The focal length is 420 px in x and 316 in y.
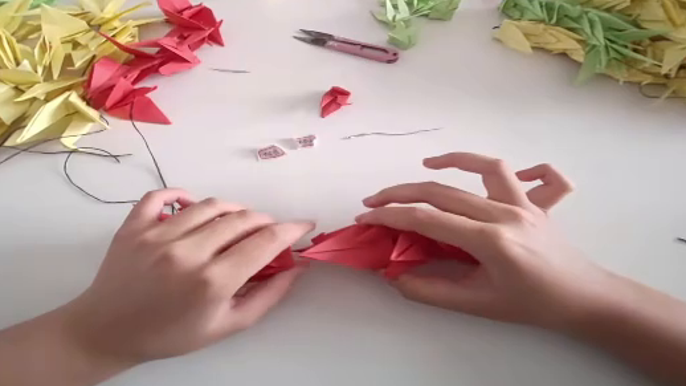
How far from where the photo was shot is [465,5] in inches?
16.64

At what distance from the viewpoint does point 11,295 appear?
9.52 inches

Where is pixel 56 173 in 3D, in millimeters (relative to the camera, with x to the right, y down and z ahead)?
(-214, -19, 293)

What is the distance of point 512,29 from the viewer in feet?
1.234

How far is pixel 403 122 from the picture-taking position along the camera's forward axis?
0.344 meters

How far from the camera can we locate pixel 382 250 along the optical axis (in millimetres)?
255

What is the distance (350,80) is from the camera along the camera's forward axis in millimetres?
357

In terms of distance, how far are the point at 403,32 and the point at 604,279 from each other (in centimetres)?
28.8

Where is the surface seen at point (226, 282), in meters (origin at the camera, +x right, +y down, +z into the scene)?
(-0.055, 0.054, 0.206)

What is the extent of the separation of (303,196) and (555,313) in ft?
0.525

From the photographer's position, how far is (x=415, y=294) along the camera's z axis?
25.7 cm

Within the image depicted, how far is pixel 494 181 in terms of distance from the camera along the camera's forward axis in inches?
9.90

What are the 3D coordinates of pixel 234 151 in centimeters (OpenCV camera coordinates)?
(-8.4, -4.3, 31.5)

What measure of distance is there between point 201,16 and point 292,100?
0.151m

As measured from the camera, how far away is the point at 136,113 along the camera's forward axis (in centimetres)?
32.2

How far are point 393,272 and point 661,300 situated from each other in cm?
13.5
